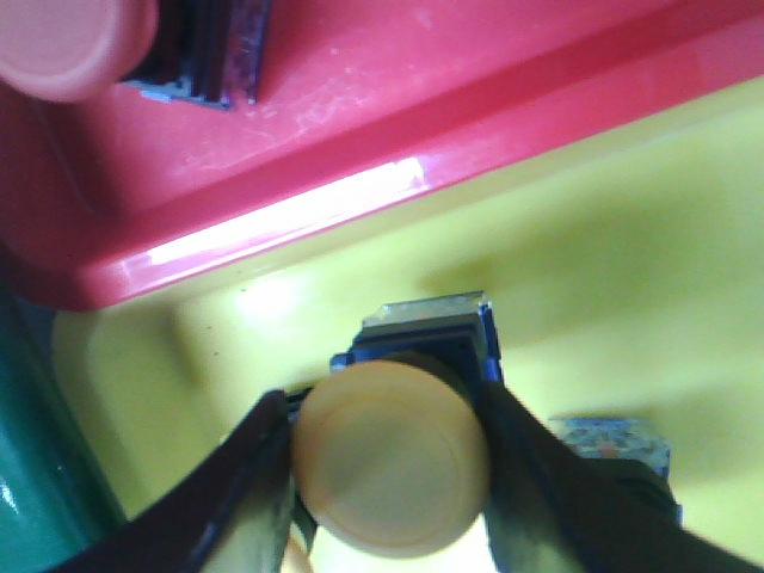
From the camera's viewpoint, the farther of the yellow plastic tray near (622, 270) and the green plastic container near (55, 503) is the yellow plastic tray.
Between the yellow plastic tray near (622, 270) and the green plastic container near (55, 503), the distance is 17.6 cm.
